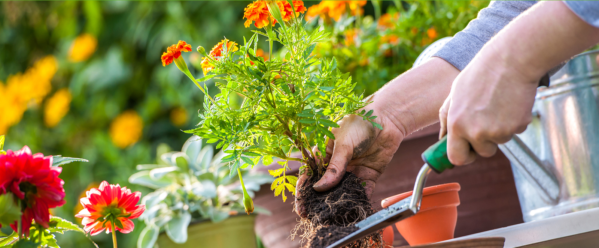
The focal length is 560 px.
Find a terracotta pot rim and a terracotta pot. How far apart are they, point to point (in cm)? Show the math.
Terracotta pot rim: at (424, 193), depth ≈ 70.1 cm
Terracotta pot: at (430, 215), depth ≈ 70.9 cm
Gap in the image plane ≈ 3.1 cm
Depth gap = 70.9 - 70.1 = 0.8 cm
Distance = √(gap in the image plane² + depth gap²) = √(3.1² + 0.8²) = 3.2 cm
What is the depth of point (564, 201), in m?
0.82
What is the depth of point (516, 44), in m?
0.53
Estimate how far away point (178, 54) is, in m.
0.63
